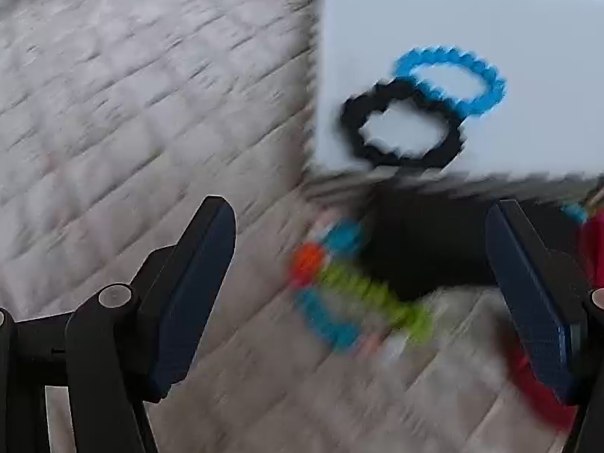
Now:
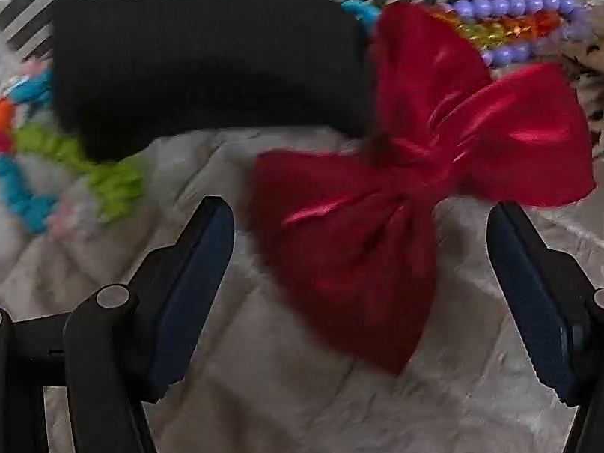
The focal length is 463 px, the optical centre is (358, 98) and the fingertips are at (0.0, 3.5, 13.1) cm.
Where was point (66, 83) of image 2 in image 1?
[380, 251]
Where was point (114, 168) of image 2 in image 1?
[409, 309]
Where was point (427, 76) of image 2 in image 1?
out of view
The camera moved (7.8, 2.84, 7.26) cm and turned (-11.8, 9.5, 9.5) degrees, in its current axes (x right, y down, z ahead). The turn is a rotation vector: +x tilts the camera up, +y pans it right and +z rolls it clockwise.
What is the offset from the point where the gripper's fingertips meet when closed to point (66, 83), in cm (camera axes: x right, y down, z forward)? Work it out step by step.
Same point in image 1: (380, 251)
Lens distortion: too large to triangulate
Estimated depth: about 11.6 cm
Right of the camera: about -8.5 cm
Down from the camera: about -0.4 cm
From the fingertips = (right, down, depth) - fingertips = (-8.5, -0.4, 11.6) - (0.0, 3.5, 13.1) = (-8.5, -3.9, -1.5) cm
If I closed now, would that point be between the fingertips? no
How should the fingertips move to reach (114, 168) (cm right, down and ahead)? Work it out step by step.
Same point in image 1: (409, 309)
Lens distortion: too large to triangulate
Estimated depth: about 12.6 cm
Right of the camera: about -7.4 cm
Down from the camera: about 2.1 cm
From the fingertips = (right, down, depth) - fingertips = (-7.4, 2.1, 12.6) - (0.0, 3.5, 13.1) = (-7.4, -1.4, -0.5) cm
If I closed now, would that point be between the fingertips? no
